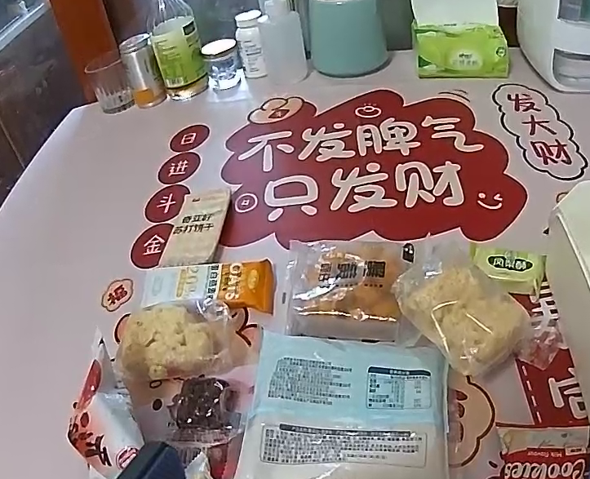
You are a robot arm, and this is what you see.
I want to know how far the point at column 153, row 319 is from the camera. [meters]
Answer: 0.399
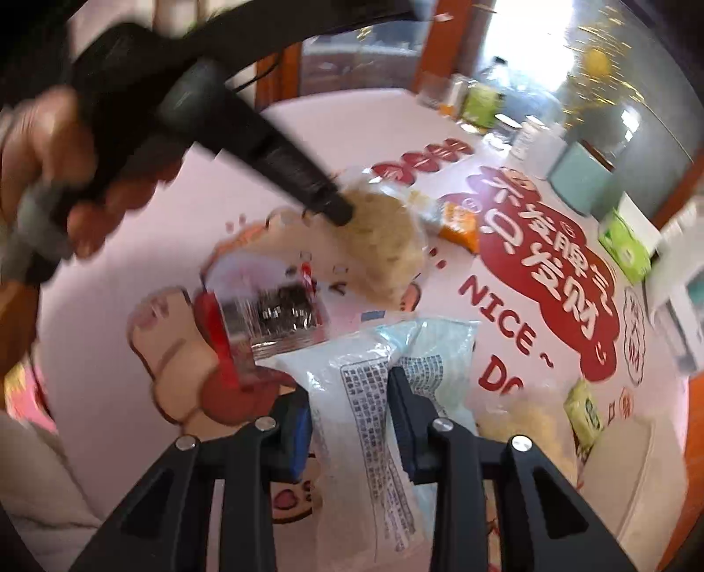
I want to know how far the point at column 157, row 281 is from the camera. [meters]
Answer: 0.190
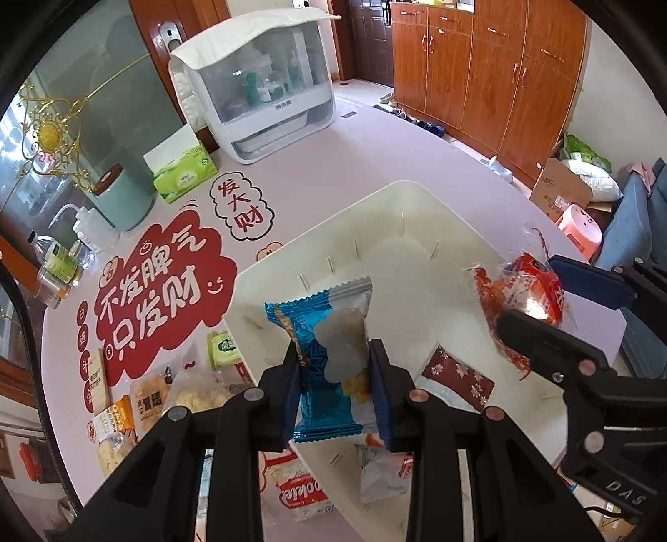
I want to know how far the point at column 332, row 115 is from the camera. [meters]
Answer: 0.472
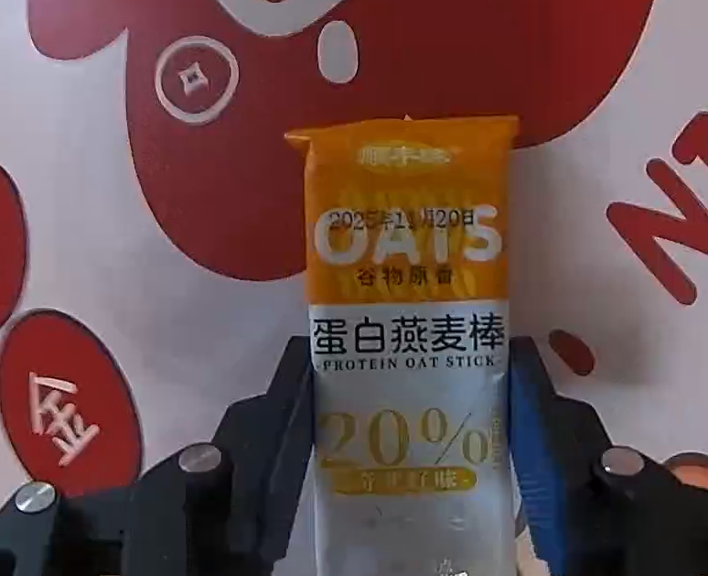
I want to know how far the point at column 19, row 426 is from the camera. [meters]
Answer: 0.150
